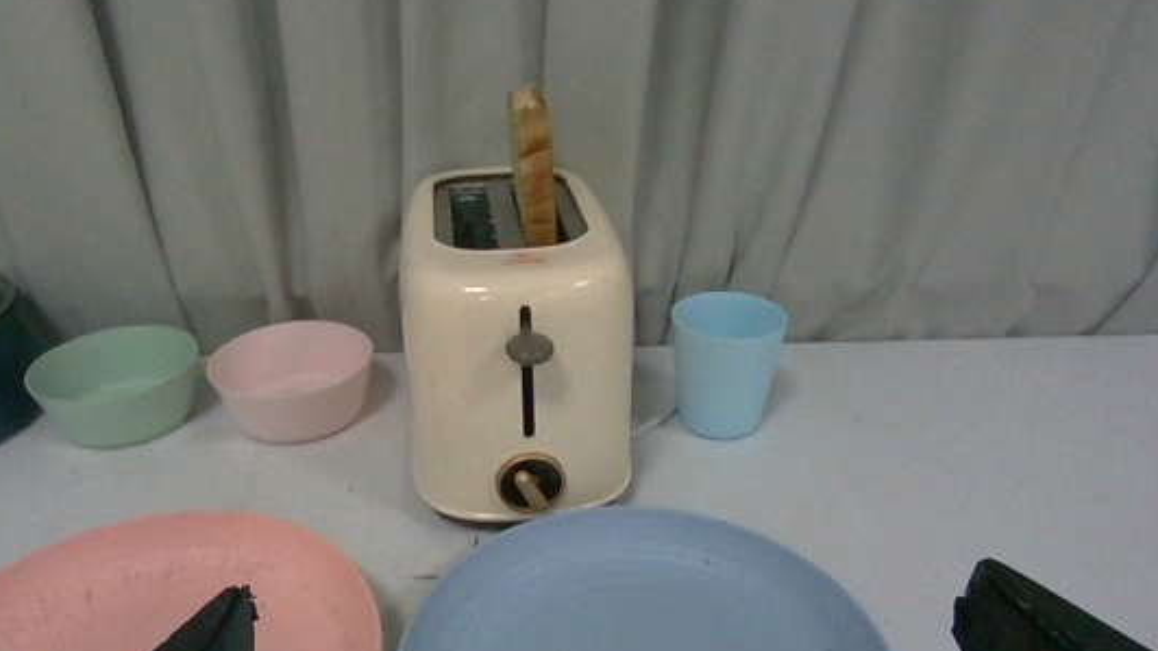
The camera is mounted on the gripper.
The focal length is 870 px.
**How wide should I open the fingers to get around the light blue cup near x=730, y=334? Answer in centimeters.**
6.6 centimeters.

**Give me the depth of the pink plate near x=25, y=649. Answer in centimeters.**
42.9 centimeters.

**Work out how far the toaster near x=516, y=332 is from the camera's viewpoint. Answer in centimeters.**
45.5 centimeters.

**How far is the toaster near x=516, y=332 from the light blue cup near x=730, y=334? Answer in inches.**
8.9 inches.

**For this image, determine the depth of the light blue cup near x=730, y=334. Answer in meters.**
0.619 meters.

